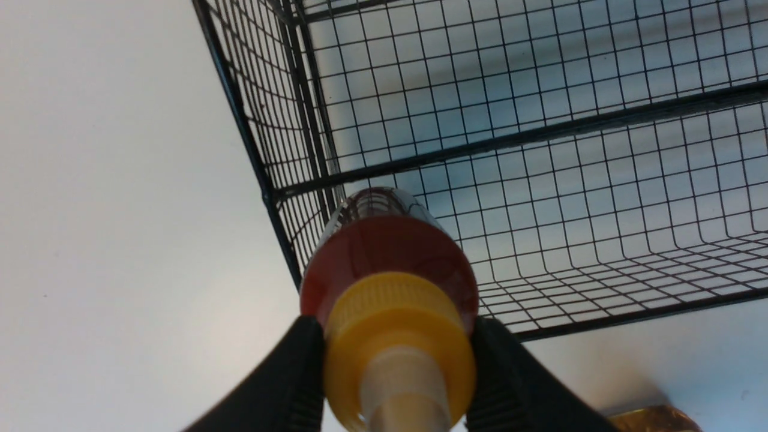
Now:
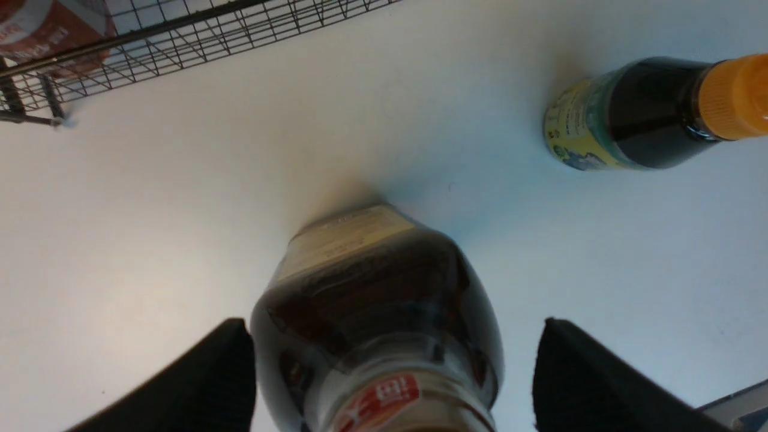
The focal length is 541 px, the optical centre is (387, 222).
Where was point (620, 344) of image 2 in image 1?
out of view
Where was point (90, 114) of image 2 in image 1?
hidden
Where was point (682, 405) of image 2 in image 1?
on the gripper
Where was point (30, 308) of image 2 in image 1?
out of view
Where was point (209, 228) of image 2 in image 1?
hidden
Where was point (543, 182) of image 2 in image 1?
out of view
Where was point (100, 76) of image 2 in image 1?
hidden
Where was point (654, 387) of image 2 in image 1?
on the gripper
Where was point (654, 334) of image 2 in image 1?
out of view
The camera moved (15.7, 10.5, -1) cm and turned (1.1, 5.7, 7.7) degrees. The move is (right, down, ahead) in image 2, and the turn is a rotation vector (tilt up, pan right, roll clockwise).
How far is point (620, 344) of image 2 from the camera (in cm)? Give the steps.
Match in image 1: out of view, so can't triangulate
Depth ≈ 37.5 cm
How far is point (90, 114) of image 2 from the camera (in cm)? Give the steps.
Match in image 1: hidden, so can't triangulate
Depth ≈ 32.1 cm
